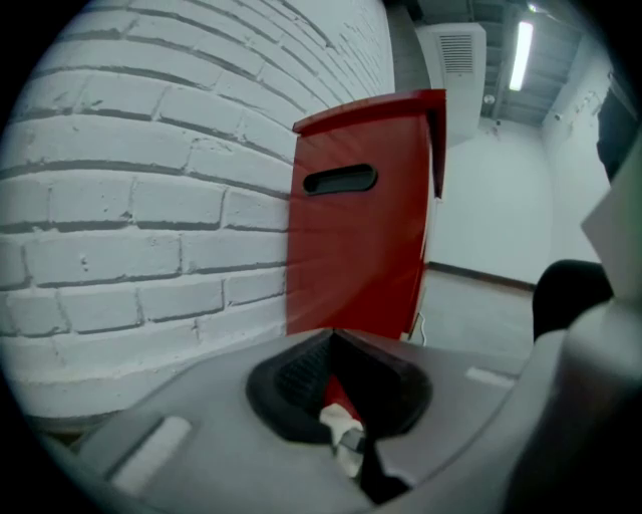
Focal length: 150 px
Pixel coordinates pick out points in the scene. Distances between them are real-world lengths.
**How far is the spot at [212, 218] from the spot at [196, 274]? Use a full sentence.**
In the real scene, the spot at [212, 218] and the spot at [196, 274] are separated by 8.1 centimeters, point to point.

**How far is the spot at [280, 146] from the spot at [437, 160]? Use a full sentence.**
In the real scene, the spot at [280, 146] and the spot at [437, 160] are separated by 25.7 centimeters, point to point.

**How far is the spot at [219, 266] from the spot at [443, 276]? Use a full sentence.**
In the real scene, the spot at [219, 266] and the spot at [443, 276] are separated by 284.6 centimeters, point to point.

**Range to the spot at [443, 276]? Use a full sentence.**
The distance between the lens and the spot at [443, 276] is 209.6 centimeters.

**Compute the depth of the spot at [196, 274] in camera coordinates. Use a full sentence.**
The range from the camera to the spot at [196, 274] is 17.1 centimeters.

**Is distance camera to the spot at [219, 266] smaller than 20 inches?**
Yes

